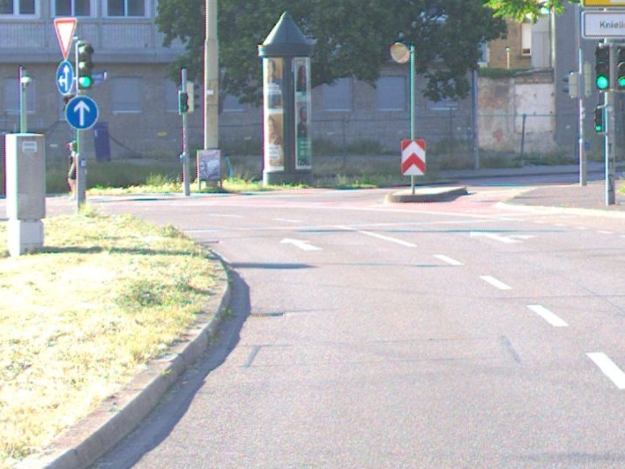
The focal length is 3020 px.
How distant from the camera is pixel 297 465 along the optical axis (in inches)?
557

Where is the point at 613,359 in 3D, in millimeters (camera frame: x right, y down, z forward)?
(2034, 836, 20320)

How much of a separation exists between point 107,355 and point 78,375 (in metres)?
1.16

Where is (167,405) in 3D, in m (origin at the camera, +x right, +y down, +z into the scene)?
(-0.78, 0.92, 16.45)

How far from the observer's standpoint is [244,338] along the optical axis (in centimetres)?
2410

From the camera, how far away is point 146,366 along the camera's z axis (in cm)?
1930

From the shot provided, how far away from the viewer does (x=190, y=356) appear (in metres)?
20.3

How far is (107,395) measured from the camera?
55.0ft

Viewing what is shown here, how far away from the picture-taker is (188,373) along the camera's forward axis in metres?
18.6

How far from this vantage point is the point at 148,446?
15147 mm

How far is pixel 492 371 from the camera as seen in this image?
19522 mm

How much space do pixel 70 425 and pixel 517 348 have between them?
7173mm

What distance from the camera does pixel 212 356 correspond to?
67.8 ft

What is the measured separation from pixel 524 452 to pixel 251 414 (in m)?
2.70

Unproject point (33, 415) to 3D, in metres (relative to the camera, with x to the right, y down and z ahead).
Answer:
(-1.43, 0.92, 15.61)
